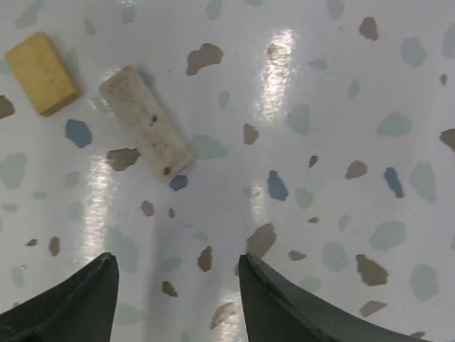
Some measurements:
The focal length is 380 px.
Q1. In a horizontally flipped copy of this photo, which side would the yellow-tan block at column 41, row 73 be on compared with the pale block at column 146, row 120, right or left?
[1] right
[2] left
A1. 1

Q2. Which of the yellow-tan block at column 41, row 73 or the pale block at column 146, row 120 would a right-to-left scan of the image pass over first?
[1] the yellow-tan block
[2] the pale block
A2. 2

